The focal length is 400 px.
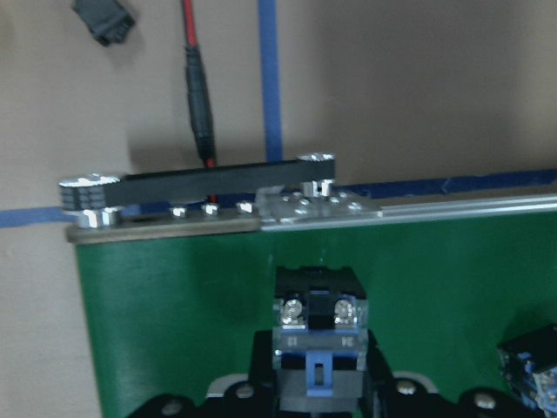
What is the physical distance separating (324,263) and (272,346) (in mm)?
58

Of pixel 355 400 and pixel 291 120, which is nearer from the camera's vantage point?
pixel 355 400

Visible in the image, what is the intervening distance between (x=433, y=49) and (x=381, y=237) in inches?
5.07

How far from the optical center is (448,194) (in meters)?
0.26

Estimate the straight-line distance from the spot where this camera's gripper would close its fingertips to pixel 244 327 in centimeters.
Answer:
3.7

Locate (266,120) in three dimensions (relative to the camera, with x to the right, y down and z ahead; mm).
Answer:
(-9, -51, 234)

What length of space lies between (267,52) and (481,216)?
0.14 metres

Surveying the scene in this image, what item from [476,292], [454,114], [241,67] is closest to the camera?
[476,292]

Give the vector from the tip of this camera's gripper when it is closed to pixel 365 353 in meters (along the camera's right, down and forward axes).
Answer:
(0.016, -0.011, -0.027)

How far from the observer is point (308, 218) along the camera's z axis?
181 millimetres

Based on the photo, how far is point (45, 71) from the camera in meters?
0.22

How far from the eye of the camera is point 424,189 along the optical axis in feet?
0.83

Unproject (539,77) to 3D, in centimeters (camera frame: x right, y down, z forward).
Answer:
(15.9, -8.1, 24.8)

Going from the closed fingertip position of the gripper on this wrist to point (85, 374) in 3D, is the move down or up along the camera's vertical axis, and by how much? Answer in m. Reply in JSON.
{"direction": "down", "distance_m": 0.047}

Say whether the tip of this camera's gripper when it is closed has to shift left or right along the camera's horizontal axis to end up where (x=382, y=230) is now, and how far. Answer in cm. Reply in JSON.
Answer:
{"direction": "right", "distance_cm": 3.3}

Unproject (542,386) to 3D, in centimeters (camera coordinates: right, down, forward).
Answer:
(12.1, 8.3, 18.6)

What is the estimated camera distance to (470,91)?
0.804ft

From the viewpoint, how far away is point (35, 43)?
213 millimetres

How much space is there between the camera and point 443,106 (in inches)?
9.65

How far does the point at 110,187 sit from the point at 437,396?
0.458 feet

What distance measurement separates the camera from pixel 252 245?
175 millimetres

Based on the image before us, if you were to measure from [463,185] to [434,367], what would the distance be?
0.12m

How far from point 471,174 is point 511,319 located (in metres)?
0.10

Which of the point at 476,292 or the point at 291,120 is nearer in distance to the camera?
the point at 476,292

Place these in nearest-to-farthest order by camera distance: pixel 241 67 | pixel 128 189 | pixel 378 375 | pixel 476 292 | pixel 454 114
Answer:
pixel 378 375
pixel 128 189
pixel 476 292
pixel 241 67
pixel 454 114

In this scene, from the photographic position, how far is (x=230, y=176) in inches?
7.20
